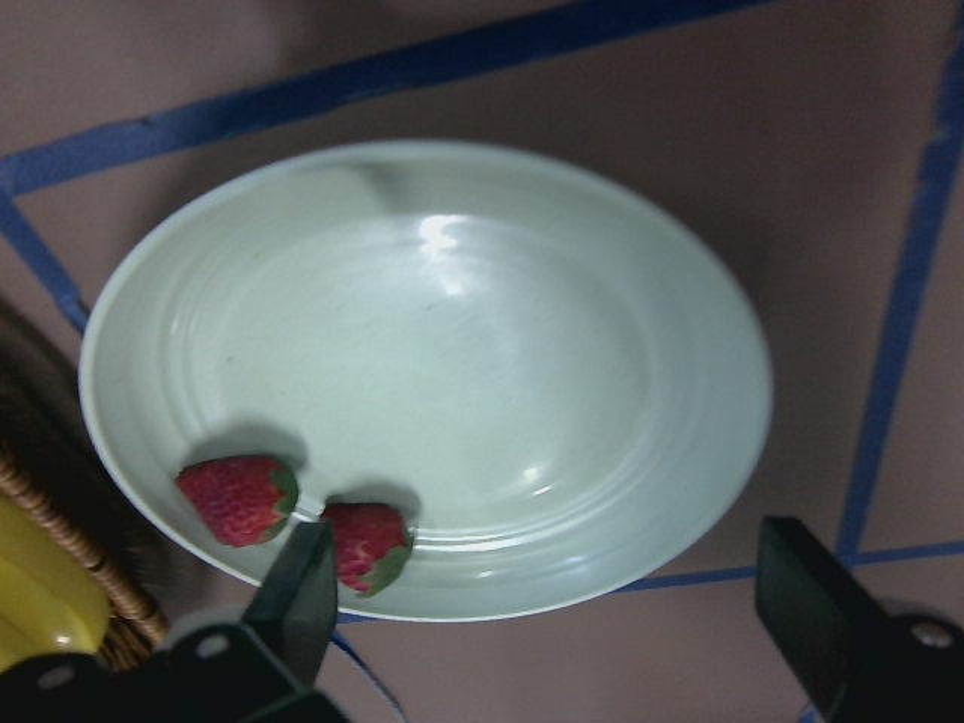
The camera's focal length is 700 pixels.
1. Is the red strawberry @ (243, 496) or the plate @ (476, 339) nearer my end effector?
The plate sits closer.
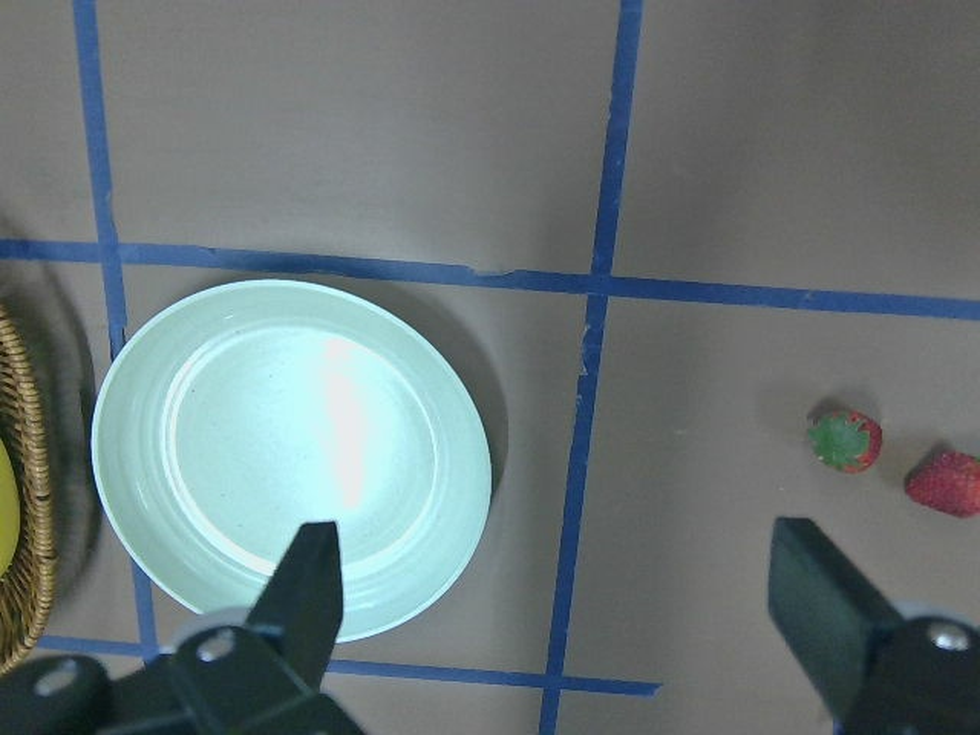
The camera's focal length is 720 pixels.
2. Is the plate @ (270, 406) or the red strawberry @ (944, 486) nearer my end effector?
The plate sits closer.
